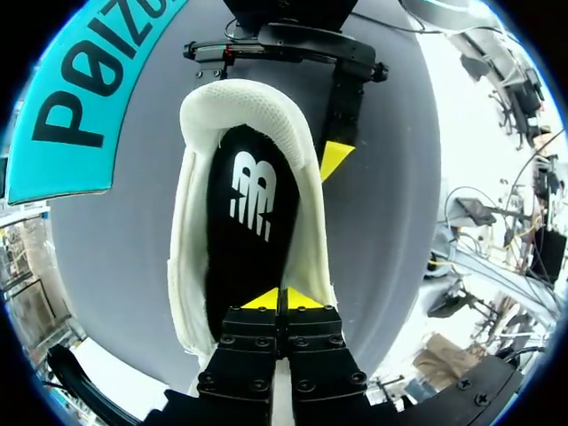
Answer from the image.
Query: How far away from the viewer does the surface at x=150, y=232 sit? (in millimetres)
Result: 165 millimeters
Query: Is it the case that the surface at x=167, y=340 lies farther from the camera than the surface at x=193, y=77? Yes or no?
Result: Yes
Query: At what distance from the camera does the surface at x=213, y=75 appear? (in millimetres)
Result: 94 millimeters
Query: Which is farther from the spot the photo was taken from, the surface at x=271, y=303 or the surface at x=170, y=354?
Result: The surface at x=170, y=354
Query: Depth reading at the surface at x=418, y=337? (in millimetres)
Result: 1148 millimeters
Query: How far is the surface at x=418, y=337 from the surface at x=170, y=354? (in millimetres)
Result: 1953 millimeters
